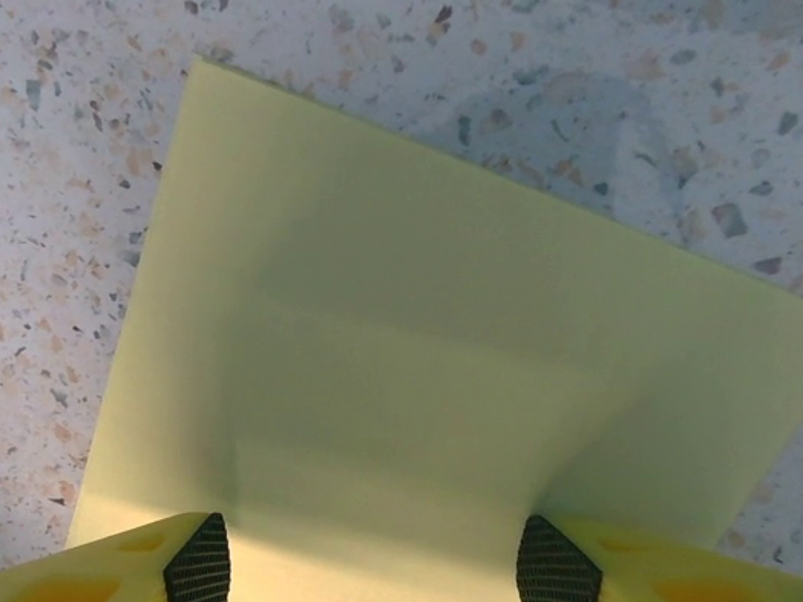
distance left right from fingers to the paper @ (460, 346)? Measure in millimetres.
right: 12mm
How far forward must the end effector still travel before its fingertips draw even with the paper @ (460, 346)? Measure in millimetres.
8mm
